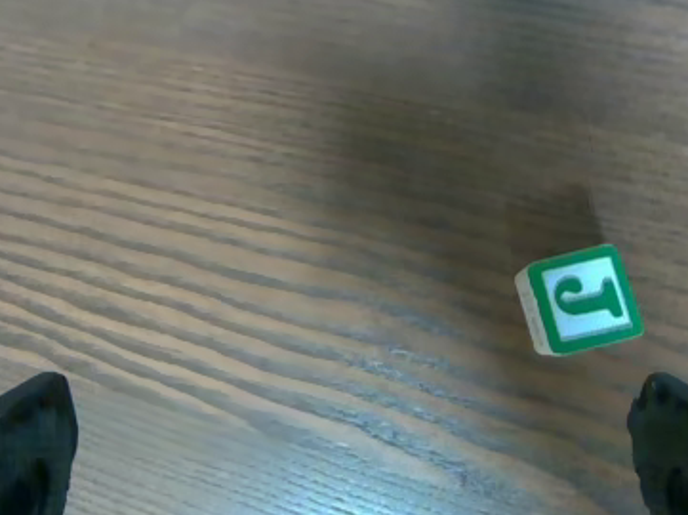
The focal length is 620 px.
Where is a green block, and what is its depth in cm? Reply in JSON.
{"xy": [574, 287], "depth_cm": 19.7}
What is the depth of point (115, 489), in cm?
23.1
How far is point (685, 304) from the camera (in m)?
0.220
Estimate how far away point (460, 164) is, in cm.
24.2
